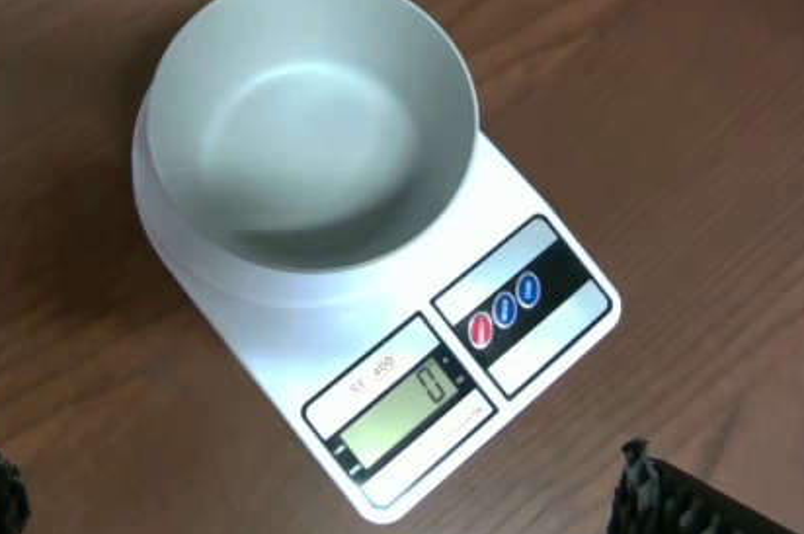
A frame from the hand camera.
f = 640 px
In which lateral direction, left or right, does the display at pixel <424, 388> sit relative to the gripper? right
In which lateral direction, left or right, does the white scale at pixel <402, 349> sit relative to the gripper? right
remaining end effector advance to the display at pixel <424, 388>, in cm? 15.1cm
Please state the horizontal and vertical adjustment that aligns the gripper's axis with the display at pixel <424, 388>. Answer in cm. right by 4.4cm and down by 9.3cm
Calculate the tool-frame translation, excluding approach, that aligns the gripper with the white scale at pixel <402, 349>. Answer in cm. right by 3.5cm and down by 7.9cm
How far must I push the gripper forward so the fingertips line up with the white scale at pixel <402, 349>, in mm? 159mm
